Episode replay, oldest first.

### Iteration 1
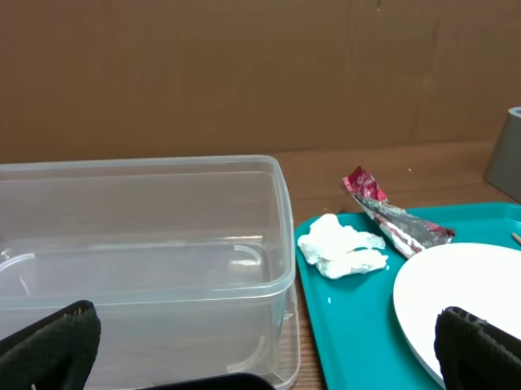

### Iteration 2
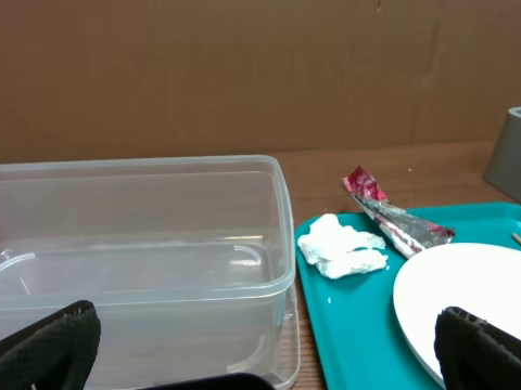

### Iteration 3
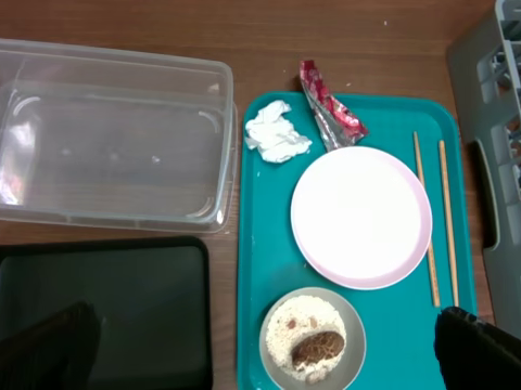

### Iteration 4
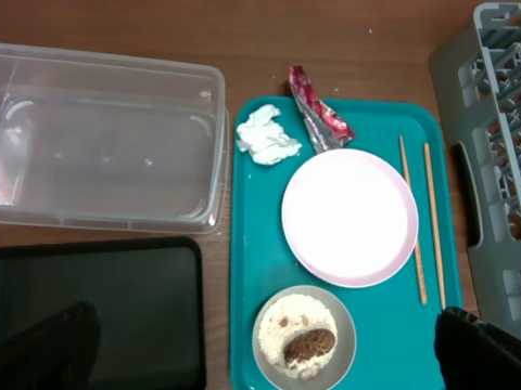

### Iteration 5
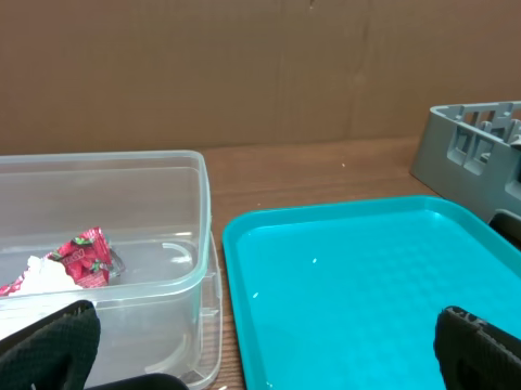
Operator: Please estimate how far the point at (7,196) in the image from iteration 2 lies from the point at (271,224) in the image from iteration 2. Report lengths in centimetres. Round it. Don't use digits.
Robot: Twenty-seven centimetres
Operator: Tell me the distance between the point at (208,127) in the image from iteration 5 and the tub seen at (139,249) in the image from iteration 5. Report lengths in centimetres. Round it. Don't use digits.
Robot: Twenty-nine centimetres
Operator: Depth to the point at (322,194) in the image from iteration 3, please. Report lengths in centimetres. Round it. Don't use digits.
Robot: Forty-seven centimetres
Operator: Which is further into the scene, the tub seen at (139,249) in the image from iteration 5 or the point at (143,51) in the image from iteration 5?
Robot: The point at (143,51) in the image from iteration 5
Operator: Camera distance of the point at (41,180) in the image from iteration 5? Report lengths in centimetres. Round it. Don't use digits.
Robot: Thirty-three centimetres
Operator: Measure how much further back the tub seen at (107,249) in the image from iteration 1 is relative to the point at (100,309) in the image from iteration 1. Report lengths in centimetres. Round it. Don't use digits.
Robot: Nineteen centimetres
